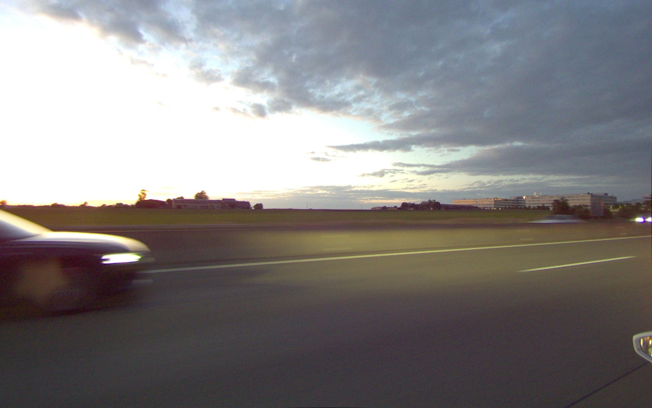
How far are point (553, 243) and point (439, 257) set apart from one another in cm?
879

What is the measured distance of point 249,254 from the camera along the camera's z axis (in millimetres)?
9318

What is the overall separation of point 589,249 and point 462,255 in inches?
264

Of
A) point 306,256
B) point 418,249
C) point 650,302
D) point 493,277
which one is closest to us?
point 650,302

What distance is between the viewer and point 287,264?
8604 mm

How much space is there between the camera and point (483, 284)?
6.80 metres

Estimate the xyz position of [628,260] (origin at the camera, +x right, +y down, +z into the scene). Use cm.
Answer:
(942, 163, 1049)

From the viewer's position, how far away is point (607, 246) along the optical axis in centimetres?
1457

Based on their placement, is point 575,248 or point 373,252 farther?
point 575,248

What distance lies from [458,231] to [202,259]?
10.1m

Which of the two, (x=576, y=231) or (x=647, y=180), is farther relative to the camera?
(x=576, y=231)

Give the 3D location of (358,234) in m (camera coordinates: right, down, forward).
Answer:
(1.01, 0.91, 11.37)

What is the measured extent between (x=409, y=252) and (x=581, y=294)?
216 inches

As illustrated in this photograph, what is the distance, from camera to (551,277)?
24.7 feet

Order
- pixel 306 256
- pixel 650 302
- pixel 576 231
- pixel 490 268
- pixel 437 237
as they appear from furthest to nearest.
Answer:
pixel 576 231 → pixel 437 237 → pixel 306 256 → pixel 490 268 → pixel 650 302

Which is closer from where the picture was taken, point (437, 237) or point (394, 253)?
point (394, 253)

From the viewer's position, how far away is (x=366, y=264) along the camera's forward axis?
8.65 m

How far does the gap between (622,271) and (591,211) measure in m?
74.0

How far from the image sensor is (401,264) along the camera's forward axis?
352 inches

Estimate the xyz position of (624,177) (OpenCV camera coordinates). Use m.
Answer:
(10.57, -0.97, 11.94)

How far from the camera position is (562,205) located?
65052mm

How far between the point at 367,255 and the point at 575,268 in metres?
5.51

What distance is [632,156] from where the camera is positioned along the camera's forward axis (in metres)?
11.6
